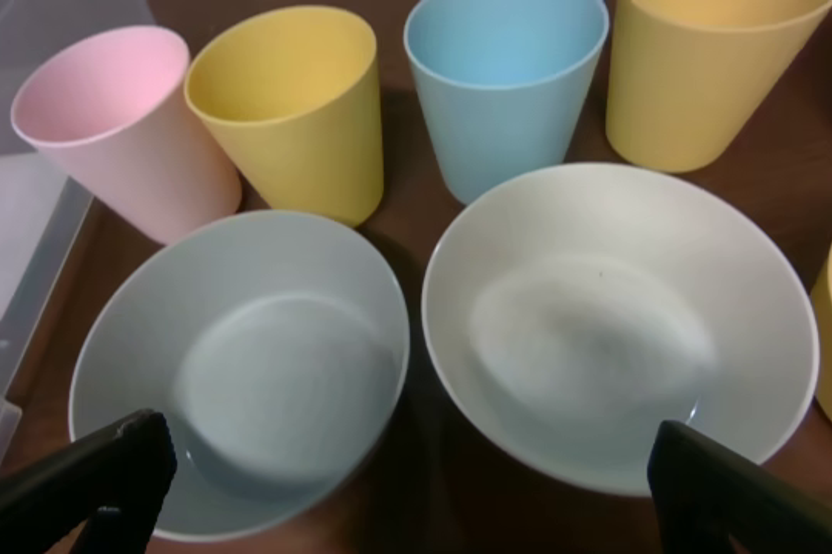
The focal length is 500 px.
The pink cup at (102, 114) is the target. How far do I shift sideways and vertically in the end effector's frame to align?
Left 14.9 cm, up 4.2 cm

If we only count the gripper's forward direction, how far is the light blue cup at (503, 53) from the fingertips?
18.9 cm

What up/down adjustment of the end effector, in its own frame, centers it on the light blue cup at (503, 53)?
Up 6.9 cm

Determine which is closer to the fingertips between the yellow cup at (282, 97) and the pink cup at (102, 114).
The yellow cup

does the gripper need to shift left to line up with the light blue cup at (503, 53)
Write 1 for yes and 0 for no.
0

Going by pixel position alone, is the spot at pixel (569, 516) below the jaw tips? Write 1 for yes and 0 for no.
1

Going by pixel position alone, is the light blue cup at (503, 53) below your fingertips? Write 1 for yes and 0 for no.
0

